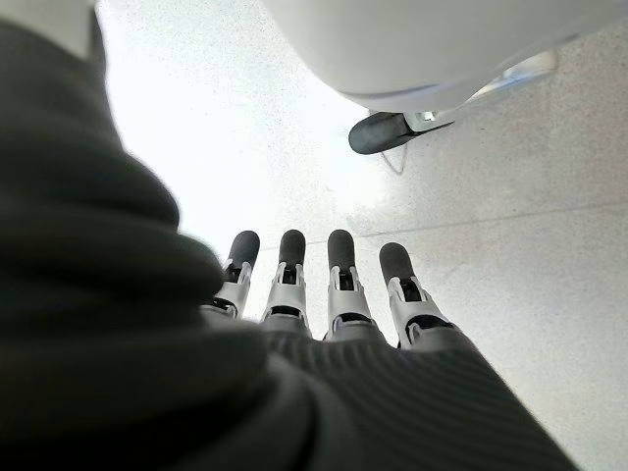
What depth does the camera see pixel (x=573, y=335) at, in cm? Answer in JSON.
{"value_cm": 51.0}
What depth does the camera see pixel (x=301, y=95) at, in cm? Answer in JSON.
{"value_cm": 53.4}
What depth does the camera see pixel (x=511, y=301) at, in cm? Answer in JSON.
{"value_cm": 52.2}
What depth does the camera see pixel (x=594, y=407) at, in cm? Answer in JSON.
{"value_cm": 53.1}
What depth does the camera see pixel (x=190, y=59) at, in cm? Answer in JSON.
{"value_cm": 56.6}
